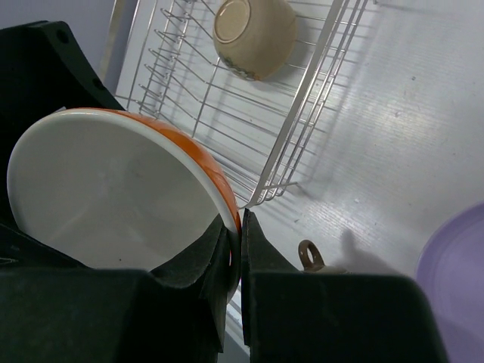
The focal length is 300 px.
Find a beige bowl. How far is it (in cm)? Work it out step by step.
Location: (254, 30)
Edges: (214, 40), (295, 40)
Size in the image = 295 - 214 = 81 px
Real size ≈ 10.2 cm
Distance = focal length × real size / size in the image = 300 × 10.2 / 81 = 37.8 cm
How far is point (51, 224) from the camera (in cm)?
15.6
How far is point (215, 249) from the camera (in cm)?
9.3
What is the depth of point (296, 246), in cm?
39.5
